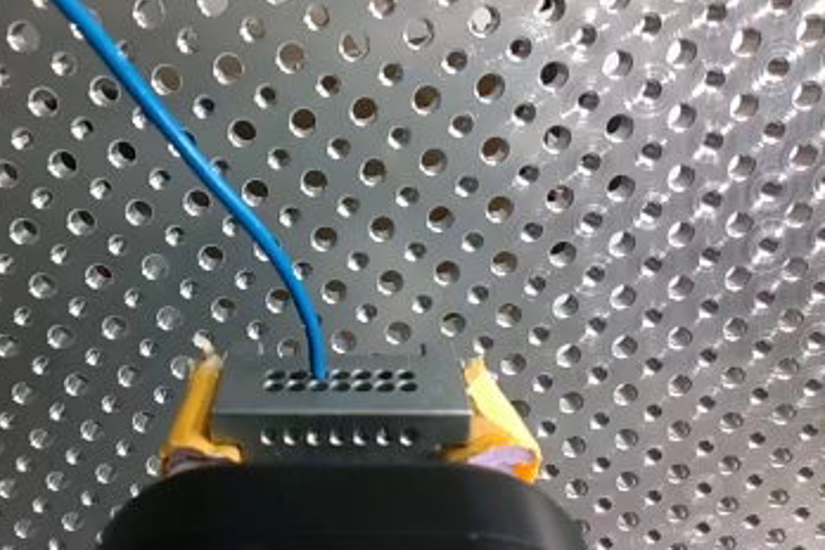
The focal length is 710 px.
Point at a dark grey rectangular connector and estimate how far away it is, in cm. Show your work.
Location: (387, 413)
Opposite edges: (214, 408), (468, 408)
Apparent size = 468 - 214 = 254 px
Actual size ≈ 4.0 cm
Distance = focal length * actual size / apparent size = 710 * 4.0 / 254 = 11.2 cm
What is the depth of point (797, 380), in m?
0.268
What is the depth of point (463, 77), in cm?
22.6
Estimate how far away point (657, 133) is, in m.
0.233
